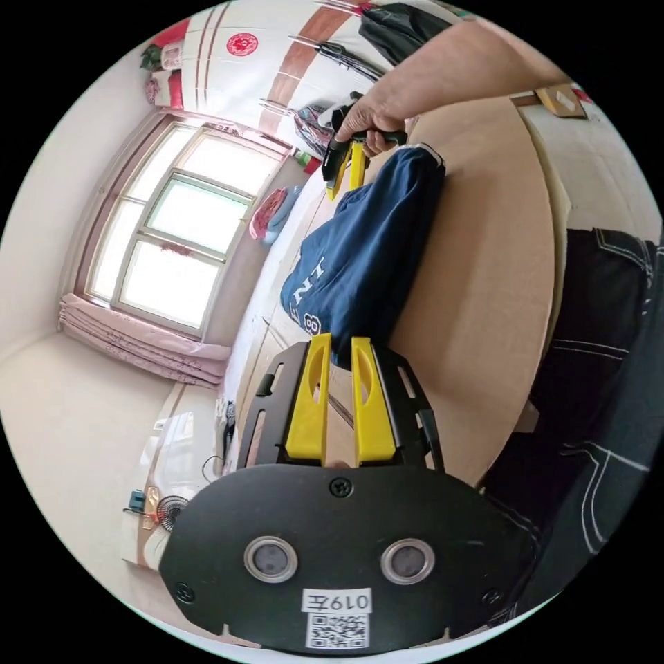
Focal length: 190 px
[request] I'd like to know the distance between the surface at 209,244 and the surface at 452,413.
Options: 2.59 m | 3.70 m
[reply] 3.70 m
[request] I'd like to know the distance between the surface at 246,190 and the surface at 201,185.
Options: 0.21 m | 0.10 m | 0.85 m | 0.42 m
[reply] 0.85 m
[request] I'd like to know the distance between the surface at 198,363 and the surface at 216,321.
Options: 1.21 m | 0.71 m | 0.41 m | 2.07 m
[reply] 0.71 m
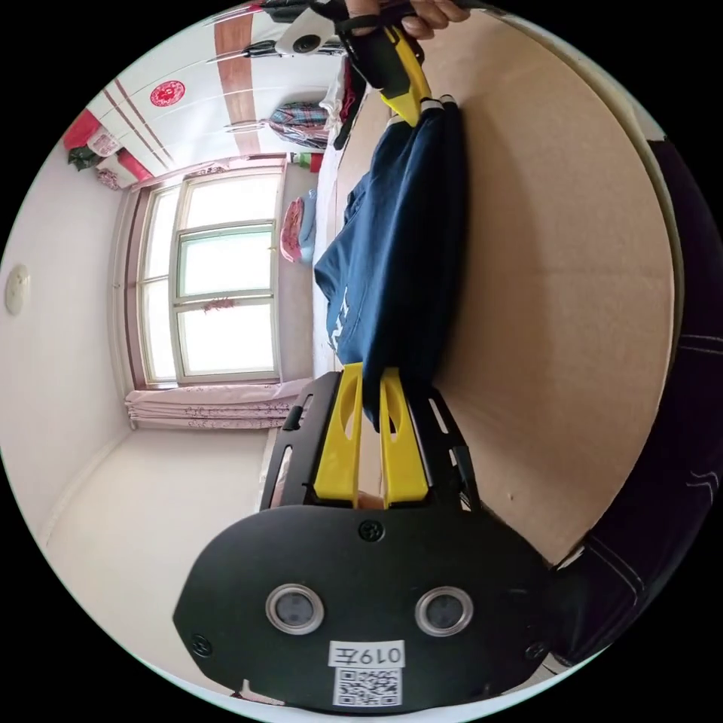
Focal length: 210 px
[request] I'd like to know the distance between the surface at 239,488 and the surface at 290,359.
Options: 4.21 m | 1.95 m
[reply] 1.95 m
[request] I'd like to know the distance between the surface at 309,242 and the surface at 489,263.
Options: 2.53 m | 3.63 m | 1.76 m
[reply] 2.53 m
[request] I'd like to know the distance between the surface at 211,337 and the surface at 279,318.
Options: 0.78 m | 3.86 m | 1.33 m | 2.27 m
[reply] 1.33 m
